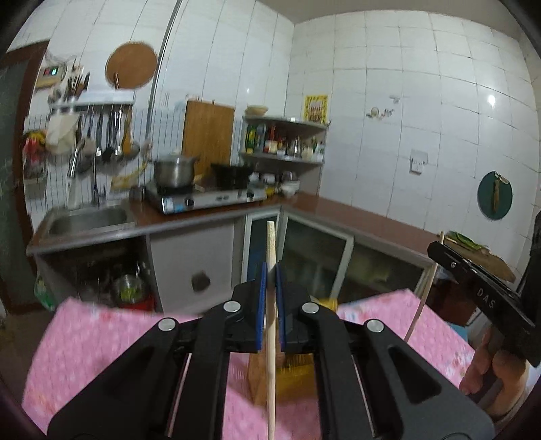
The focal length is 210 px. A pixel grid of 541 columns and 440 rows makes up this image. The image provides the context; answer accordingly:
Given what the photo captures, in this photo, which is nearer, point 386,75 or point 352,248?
point 352,248

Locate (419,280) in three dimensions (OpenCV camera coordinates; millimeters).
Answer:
(785, 341, 854)

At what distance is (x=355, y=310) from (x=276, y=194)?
51.29 inches

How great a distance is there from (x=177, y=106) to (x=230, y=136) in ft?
1.700

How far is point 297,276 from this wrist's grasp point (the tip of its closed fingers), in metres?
1.421

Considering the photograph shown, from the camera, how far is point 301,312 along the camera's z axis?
7.5 centimetres

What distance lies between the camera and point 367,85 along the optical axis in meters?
1.353

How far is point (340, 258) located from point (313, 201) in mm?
586

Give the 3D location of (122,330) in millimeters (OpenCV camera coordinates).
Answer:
(-305, 237, 301)

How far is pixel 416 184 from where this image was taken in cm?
126.4

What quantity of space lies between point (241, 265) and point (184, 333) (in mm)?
1298

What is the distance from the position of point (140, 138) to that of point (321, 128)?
1440 mm

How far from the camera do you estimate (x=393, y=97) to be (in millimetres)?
1233

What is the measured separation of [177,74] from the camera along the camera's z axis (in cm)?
111.1

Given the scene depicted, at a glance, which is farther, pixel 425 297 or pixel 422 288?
pixel 422 288

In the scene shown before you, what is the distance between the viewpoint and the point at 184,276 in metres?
1.080

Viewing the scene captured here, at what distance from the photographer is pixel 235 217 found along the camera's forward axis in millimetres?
1243

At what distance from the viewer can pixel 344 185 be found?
1.687 metres

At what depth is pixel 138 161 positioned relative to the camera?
113.9 centimetres

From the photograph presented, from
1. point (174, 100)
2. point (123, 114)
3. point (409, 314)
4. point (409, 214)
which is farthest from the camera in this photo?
point (409, 214)

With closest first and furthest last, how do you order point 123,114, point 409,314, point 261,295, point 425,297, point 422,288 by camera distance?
point 261,295 < point 425,297 < point 409,314 < point 422,288 < point 123,114

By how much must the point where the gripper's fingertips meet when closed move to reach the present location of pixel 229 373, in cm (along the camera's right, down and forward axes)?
(-7.1, 24.2, 15.4)

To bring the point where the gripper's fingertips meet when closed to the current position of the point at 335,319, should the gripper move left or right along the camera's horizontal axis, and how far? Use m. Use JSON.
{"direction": "right", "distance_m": 0.025}

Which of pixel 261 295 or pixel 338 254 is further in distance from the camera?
pixel 338 254

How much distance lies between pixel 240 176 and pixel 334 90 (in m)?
1.180

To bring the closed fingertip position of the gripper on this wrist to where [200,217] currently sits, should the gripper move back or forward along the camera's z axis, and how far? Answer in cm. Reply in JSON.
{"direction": "forward", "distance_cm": 85.9}

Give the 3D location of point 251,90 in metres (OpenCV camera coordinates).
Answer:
(-0.169, -1.115, 1.614)
